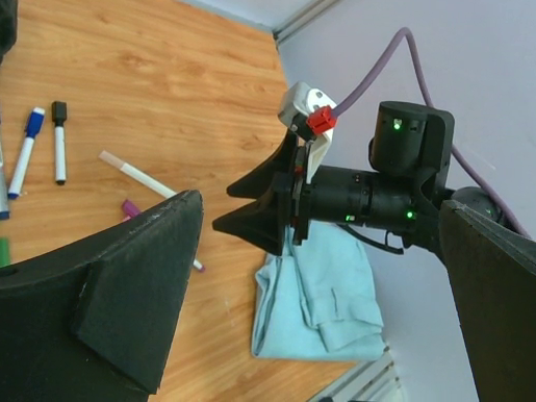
### How far does the TCP still need to travel forward to reach the level of the green cap at (x=0, y=245)?
A: 69 mm
B: 98 mm
B

### Which way must you shift to be aligned with the green cap at (x=0, y=245): left or right?
A: right
B: left
B

